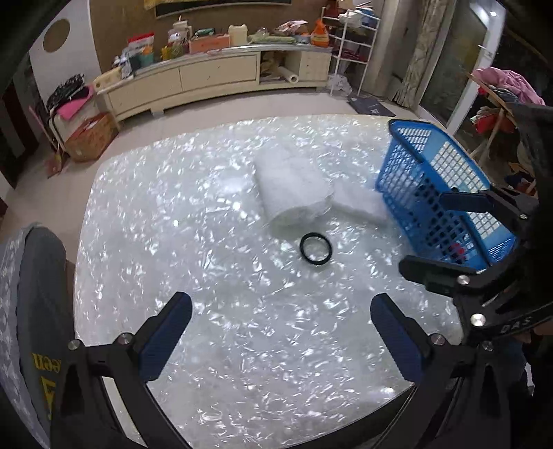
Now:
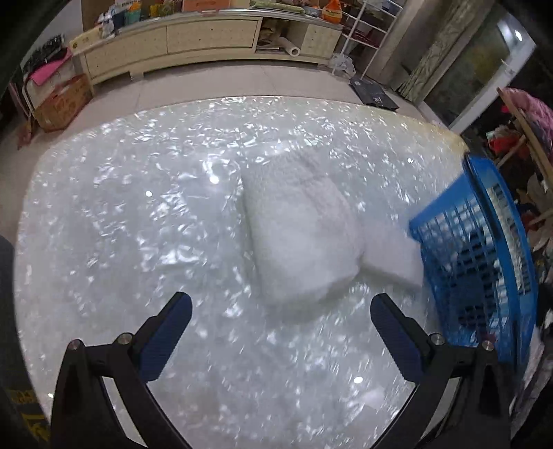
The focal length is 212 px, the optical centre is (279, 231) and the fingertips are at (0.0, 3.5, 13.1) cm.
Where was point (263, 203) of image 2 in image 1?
[265, 171]
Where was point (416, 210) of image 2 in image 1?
[378, 174]
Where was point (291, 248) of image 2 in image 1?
[282, 192]
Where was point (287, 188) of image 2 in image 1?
[278, 162]
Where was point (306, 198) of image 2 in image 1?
[290, 167]
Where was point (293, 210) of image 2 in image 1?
[283, 173]
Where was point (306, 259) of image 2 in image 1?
[292, 197]
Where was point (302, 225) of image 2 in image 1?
[288, 181]
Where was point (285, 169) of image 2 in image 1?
[276, 153]
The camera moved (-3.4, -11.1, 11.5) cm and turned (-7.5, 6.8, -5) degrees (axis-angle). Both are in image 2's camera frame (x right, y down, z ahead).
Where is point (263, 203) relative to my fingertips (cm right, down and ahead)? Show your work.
Match in image 1: (265, 171)
Lens distortion: small
Without the rotation = (265, 171) rotated by (7.5, -6.8, 5) degrees = (245, 136)
Shift in y = 136 - 203 = -67 px
Pixels from centre = 136 - 231 = -95 px
Depth = (focal length * move down - pixels from centre * move ahead) / shift = (212 * (-11.1) - (-95) * 11.5) / (-67) = (-2353.2 - (-1092.5)) / (-67) = -1260.7 / (-67) = 18.8 cm
Right of the camera = (x - centre x) * depth / focal length = (263 - 279) * 18.8 / 212 = -1.4 cm
Down from the camera = (y - centre y) * depth / focal length = (203 - 231) * 18.8 / 212 = -2.5 cm
From the fingertips = (right, down, depth) - fingertips = (-1.4, -2.5, 18.8) - (0.0, 3.5, 13.1) = (-1.4, -6.0, 5.7) cm
Would closing now pinch that exact spot? no
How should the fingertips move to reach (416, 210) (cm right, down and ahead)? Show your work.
Match in image 1: (378, 174)
Lens distortion: too large to triangulate
Depth by eye: about 27.5 cm
Right of the camera: about 20.9 cm
Down from the camera: about -3.2 cm
From the fingertips = (right, down, depth) - fingertips = (20.9, -3.2, 27.5) - (0.0, 3.5, 13.1) = (20.9, -6.7, 14.4) cm
Would closing now pinch that exact spot? no
